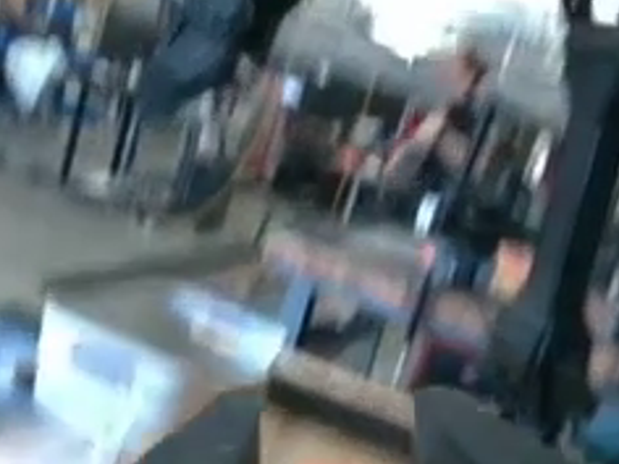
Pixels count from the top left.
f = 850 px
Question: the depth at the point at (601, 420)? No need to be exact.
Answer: The point at (601, 420) sits about 0.7 m away.

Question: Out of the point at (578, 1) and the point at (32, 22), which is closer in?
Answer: Should be the point at (578, 1).

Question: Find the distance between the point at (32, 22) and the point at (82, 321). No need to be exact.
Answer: About 4.5 m, straight-line.

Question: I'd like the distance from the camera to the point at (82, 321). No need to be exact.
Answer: About 0.6 m from the camera.

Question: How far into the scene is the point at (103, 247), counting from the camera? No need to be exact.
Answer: Looks like 4.7 m.

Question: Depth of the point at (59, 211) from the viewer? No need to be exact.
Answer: Looks like 5.2 m.

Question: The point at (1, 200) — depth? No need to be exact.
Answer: 5.1 m or so.

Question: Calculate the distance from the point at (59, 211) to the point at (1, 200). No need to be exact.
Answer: About 0.3 m apart.

